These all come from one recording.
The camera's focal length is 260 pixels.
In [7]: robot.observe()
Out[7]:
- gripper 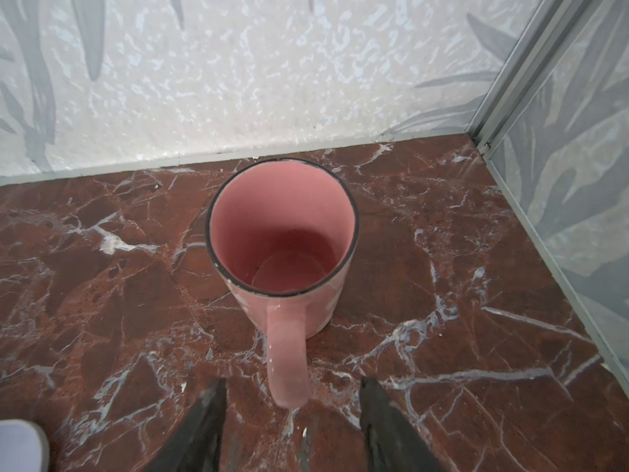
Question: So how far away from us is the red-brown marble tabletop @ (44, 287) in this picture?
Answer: 24.1 centimeters.

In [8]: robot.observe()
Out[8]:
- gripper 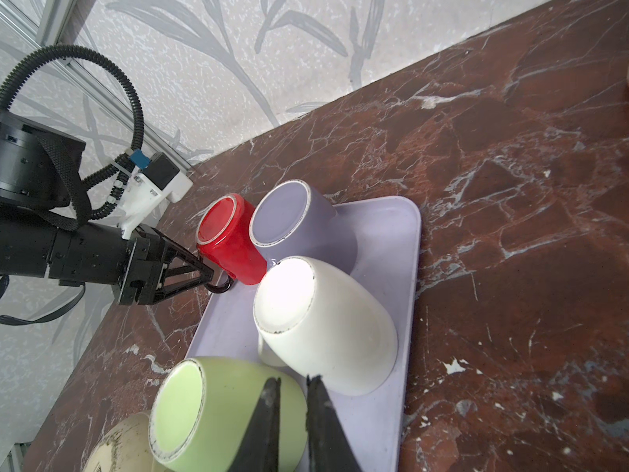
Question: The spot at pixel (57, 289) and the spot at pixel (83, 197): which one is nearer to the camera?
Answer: The spot at pixel (83, 197).

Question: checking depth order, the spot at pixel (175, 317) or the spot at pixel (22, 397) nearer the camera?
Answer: The spot at pixel (175, 317).

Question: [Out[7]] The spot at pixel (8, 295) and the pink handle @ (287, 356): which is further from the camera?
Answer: The spot at pixel (8, 295).

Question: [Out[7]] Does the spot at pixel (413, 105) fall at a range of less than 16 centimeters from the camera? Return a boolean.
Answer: False

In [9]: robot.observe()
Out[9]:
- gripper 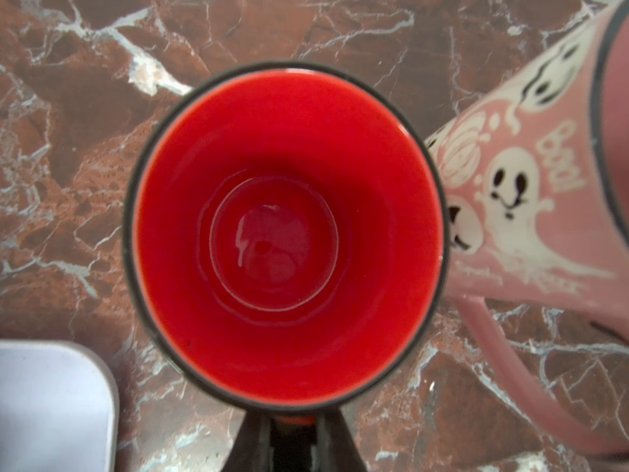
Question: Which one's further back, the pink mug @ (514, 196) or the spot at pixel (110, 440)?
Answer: The spot at pixel (110, 440).

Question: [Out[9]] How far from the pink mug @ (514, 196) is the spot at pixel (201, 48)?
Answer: 18.3 centimeters.

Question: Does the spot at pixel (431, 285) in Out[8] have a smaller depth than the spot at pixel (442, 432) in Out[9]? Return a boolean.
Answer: False

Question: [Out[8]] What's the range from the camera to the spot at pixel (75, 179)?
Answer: 20.9 centimeters.

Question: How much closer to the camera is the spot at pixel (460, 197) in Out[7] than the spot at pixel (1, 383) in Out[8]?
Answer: 17.1 centimeters.

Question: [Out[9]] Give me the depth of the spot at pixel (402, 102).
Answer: 19.2 centimeters.

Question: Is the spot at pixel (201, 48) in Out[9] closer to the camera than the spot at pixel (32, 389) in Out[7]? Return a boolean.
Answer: True

